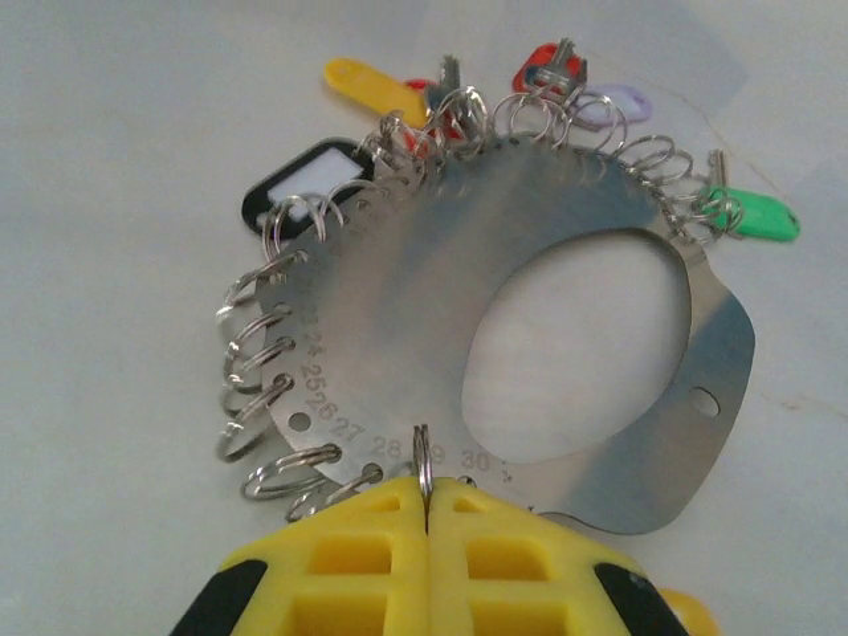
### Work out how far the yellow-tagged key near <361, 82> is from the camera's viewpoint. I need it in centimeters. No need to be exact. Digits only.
19

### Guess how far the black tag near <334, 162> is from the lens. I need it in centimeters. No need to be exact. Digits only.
17

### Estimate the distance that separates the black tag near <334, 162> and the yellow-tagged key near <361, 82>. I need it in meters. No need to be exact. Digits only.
0.04

